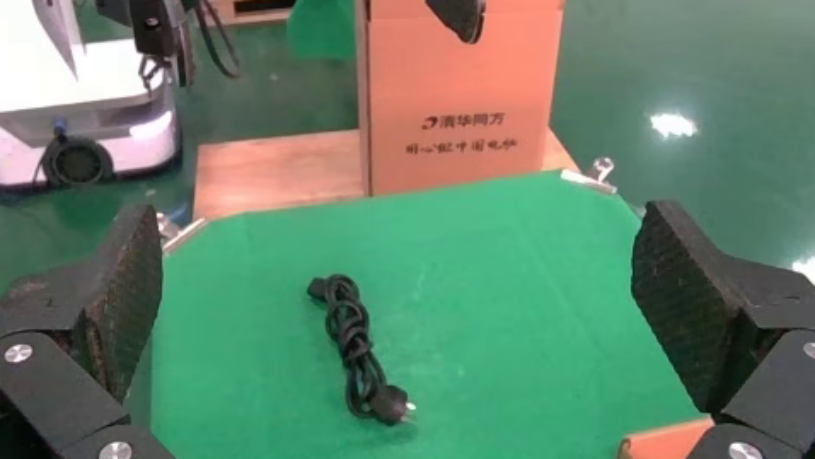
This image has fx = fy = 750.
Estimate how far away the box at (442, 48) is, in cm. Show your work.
Physical size: about 41.4 cm
Edge pixels: (359, 52), (558, 44)
Apparent size = sqrt((558 - 359)^2 + (52 - 44)^2) = 199 px
Depth = focal length * physical size / apparent size = 750 * 41.4 / 199 = 156.0 cm
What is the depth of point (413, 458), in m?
0.655
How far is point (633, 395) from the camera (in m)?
0.700
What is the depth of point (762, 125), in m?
2.125
